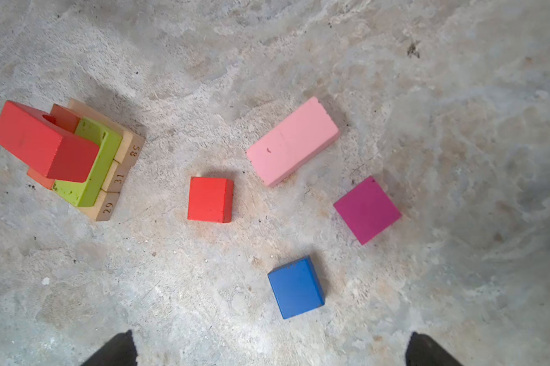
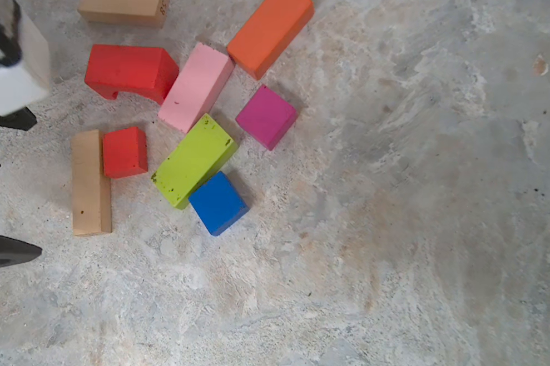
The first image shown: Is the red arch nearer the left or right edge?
left
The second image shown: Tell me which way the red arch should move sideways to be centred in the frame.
right
